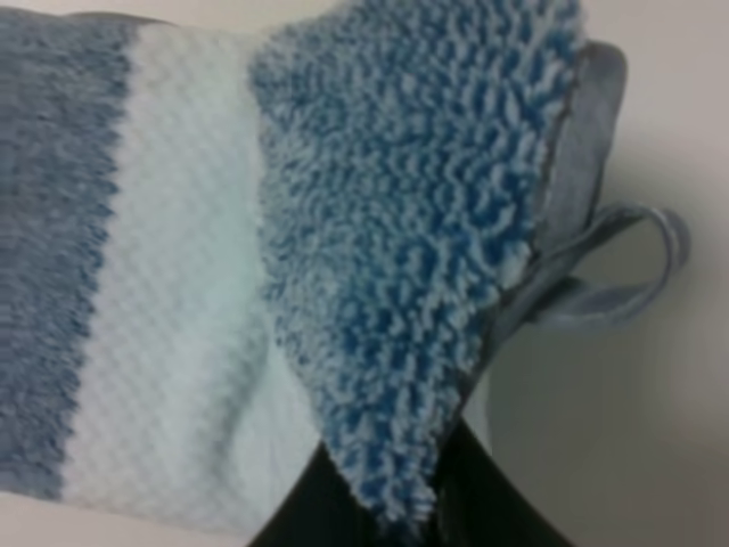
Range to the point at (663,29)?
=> 0.249 m.
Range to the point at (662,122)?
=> 0.252 m.
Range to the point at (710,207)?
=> 0.254 m.
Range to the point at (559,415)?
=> 0.260 m.
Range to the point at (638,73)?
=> 0.250 m.
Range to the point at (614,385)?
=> 0.259 m.
